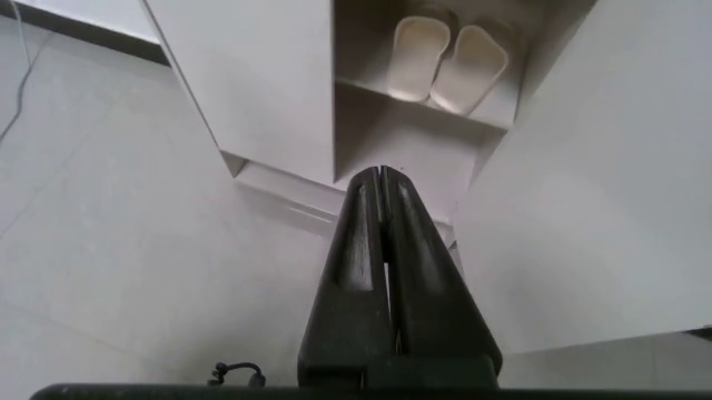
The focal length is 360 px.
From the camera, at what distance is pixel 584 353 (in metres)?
0.73

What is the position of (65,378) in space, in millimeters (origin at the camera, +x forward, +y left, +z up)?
(725, 580, -362)

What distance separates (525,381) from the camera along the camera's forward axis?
709 millimetres

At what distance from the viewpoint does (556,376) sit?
718 mm

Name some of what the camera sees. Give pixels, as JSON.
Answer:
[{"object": "white slippers", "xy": [418, 60]}]

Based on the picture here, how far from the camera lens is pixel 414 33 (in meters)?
0.56

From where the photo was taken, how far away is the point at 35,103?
3.384ft

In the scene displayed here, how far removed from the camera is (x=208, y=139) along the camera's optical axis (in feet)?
3.13

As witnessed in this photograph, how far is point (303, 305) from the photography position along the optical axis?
76.8 cm

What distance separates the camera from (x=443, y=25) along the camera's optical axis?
0.54 m

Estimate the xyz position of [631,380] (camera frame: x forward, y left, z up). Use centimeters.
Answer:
(70.7, -54.5, -35.8)
